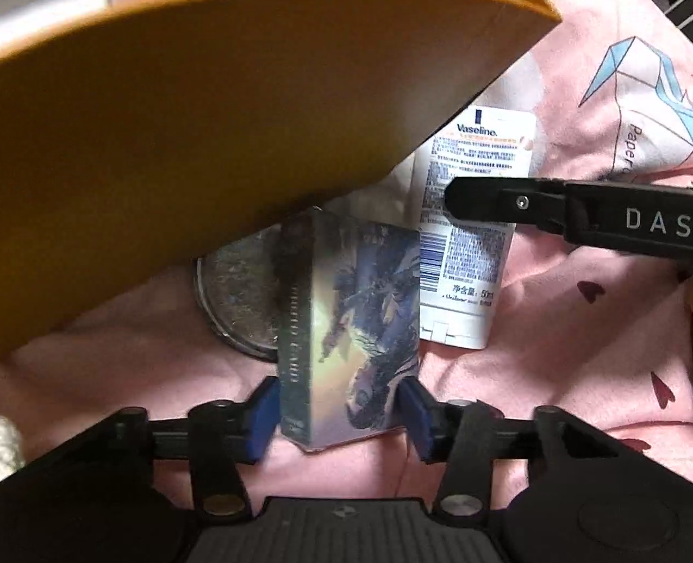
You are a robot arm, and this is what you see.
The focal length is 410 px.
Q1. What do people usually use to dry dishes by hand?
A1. A tea towel

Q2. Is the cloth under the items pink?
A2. Yes, it's pink.

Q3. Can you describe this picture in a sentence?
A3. A gripper is at a small picture-printed box on pink patterned fabric, with a white tube, a round dark object and a large orange-brown object nearby.

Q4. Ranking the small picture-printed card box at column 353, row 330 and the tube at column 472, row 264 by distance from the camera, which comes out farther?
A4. the tube

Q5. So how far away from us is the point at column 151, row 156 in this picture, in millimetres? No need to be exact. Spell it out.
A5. seventy-two millimetres

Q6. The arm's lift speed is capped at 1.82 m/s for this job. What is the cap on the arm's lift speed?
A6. 1.82 m/s

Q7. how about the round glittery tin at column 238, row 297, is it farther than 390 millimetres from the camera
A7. no

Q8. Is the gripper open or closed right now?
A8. The gripper's fingers are open, with the small box between them.

